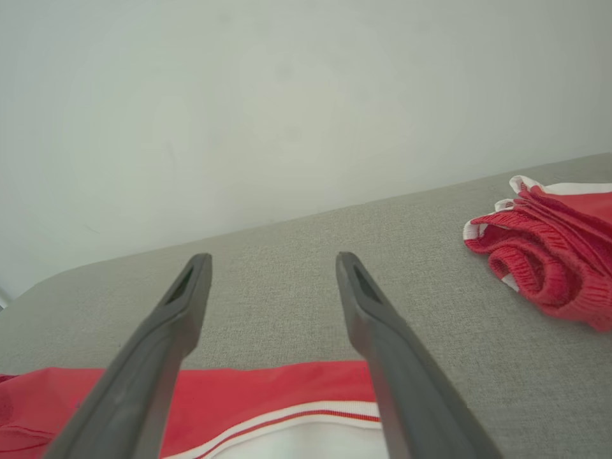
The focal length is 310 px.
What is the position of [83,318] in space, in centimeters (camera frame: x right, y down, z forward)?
(-28.5, 11.5, 37.9)

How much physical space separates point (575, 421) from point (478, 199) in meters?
0.25

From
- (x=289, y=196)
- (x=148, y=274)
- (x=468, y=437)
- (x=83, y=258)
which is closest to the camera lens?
(x=468, y=437)

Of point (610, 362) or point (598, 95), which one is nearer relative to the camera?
point (610, 362)

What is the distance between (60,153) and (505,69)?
2.684ft

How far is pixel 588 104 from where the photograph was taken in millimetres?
482

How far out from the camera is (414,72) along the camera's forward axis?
1.588ft

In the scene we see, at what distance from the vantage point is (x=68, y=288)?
48.0cm

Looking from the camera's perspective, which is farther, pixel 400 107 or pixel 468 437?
pixel 400 107

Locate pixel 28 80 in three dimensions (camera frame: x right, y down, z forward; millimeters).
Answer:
(-519, -281, 533)

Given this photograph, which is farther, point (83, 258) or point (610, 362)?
point (83, 258)

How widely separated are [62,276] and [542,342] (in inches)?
26.61

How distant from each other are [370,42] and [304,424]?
0.49 metres

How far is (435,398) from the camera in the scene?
0.06m

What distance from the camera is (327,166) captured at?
0.57 meters

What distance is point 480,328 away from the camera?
0.735 feet

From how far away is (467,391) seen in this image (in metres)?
0.19

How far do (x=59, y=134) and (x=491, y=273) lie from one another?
0.76m

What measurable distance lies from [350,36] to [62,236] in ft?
2.56

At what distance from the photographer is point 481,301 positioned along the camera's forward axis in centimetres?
24.3

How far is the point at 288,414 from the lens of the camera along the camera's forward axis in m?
0.19

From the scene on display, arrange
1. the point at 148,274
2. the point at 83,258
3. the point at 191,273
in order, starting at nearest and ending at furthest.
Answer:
the point at 191,273 → the point at 148,274 → the point at 83,258

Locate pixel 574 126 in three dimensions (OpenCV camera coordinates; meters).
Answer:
(0.414, -0.159, 0.499)
